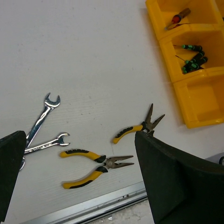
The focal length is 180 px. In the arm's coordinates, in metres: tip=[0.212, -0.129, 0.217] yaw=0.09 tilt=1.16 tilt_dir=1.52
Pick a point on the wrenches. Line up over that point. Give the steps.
Wrenches: at (45, 117)
Where the gripper would land: (50, 150)
Offset right in the picture: about -0.013 m
Offset up in the picture: about 0.064 m
Picture right, in the arm's axes = (cos(yaw), sin(yaw)) = (cos(0.09), sin(0.09)) = (0.996, 0.090)
Picture up, in the arm's axes = (-sin(yaw), cos(yaw)) = (-0.090, 0.996)
Move = offset right * picture right + offset up * picture up = -0.013 * (0.996, 0.090) + 0.064 * (-0.090, 0.996) = (-0.019, 0.063) m
New position = tip + move = (0.212, -0.129) + (-0.019, 0.063) = (0.193, -0.066) m
Length of the move = sqrt((-0.019)^2 + 0.063^2) = 0.066 m
Lined up already (within 0.02 m)? 0.066 >= 0.02, so no
